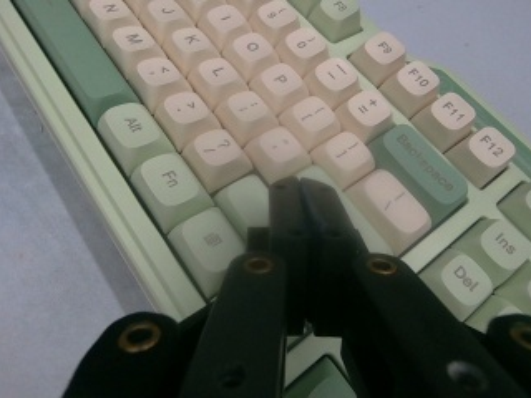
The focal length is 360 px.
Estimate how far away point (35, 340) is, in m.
0.106
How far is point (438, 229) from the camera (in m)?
0.122
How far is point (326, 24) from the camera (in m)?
0.155
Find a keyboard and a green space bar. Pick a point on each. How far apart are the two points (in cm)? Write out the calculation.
Keyboard: at (204, 97), depth ≈ 13.0 cm
Green space bar: at (98, 87), depth ≈ 12.1 cm
Offset across the image ≈ 3.4 cm
Depth offset = 13.0 - 12.1 = 0.9 cm
Straight-line distance = sqrt(offset across the image^2 + depth offset^2) = sqrt(3.4^2 + 0.9^2) = 3.5 cm
